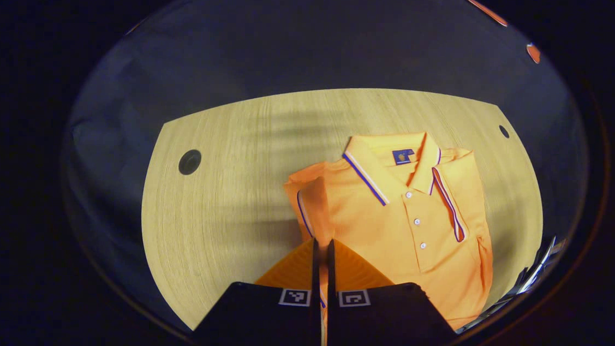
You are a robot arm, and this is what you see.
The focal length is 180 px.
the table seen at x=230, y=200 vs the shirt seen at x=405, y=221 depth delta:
1.7 inches
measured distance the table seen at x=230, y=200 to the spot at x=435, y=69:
20.3 inches
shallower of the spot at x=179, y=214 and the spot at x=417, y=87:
The spot at x=179, y=214
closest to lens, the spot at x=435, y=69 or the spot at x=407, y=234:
The spot at x=407, y=234
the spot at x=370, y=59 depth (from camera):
9.8 inches
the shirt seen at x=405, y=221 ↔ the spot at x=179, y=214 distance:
14.9 inches
